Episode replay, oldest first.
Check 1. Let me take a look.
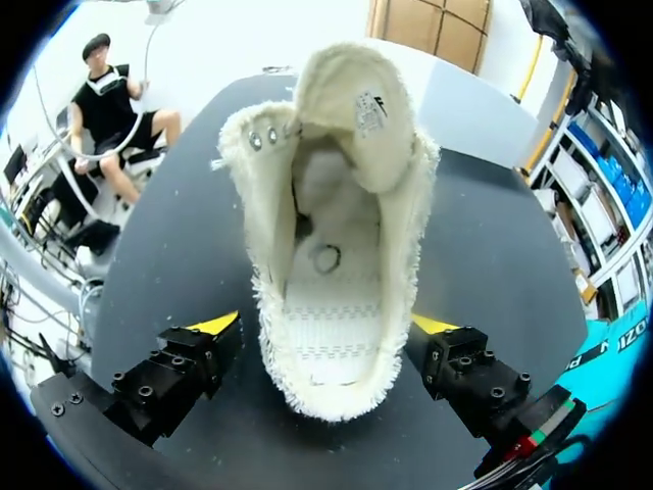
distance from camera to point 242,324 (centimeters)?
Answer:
~12.7 centimeters
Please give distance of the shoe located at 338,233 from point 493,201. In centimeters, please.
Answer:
~24.4 centimeters
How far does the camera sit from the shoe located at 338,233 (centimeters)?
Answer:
~15.9 centimeters
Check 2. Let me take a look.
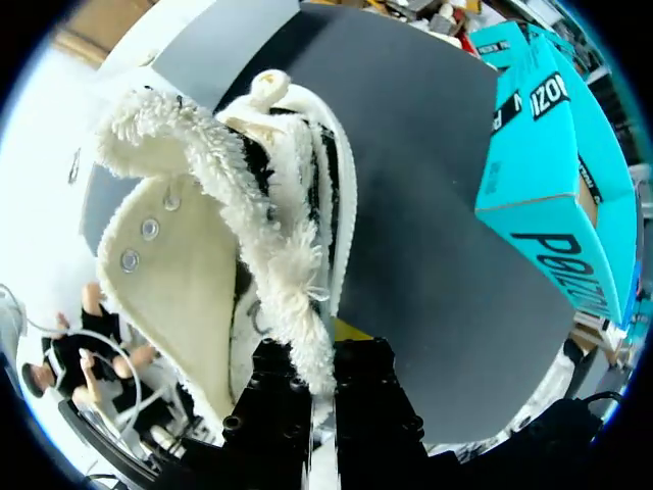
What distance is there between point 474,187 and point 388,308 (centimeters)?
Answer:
~18.5 centimeters
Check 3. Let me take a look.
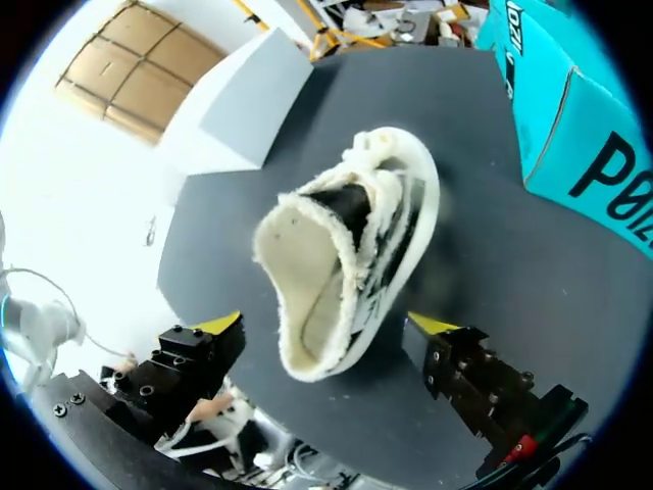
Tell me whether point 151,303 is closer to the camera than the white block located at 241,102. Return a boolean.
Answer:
False
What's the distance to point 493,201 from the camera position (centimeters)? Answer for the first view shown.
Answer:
~23.4 centimeters
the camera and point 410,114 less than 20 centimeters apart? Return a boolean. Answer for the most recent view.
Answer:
False
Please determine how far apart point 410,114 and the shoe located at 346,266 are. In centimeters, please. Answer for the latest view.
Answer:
~24.1 centimeters
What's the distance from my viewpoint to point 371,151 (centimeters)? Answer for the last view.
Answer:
~15.4 centimeters
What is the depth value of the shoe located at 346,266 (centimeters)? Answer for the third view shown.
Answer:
~11.0 centimeters
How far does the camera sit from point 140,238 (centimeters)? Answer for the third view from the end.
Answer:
~15.4 centimeters
